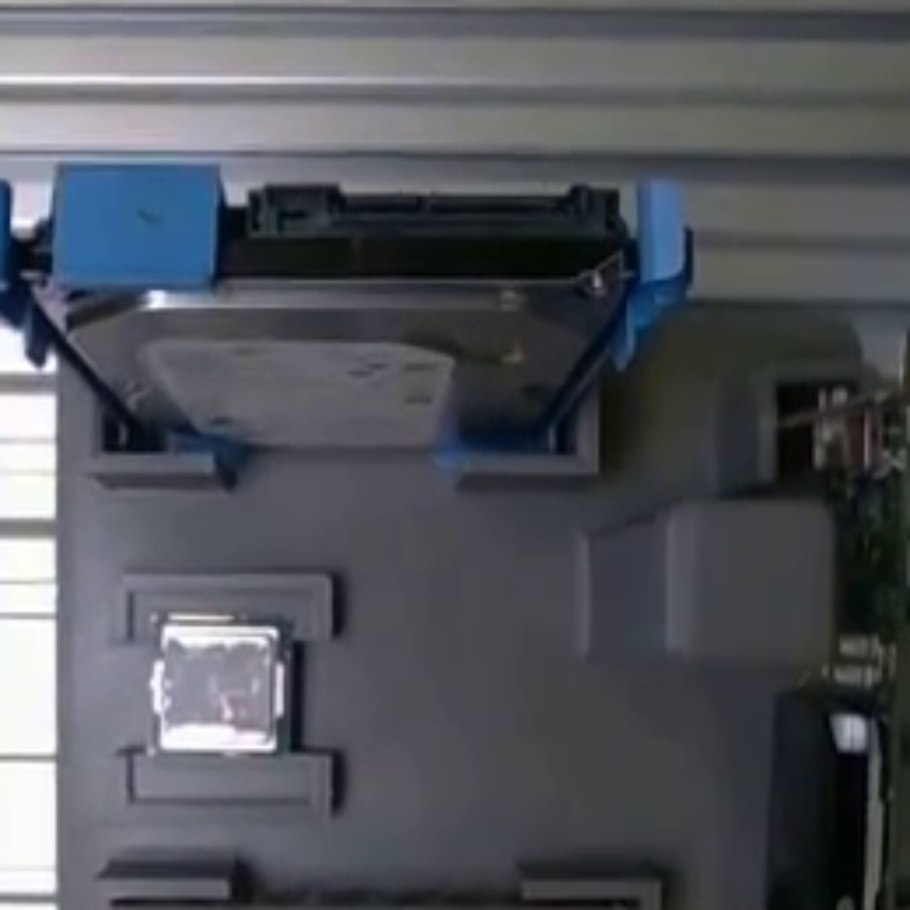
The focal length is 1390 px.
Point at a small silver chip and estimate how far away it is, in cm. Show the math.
Position in the image: (218, 670)
Opposite edges: (152, 686), (285, 686)
Span in the image = 285 - 152 = 133 px
Physical span ~ 3.5 cm
Depth = focal length * physical span / span in the image = 1390 * 3.5 / 133 = 36.6 cm
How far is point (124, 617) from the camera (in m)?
0.362
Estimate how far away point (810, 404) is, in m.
0.332
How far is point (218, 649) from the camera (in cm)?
36.0
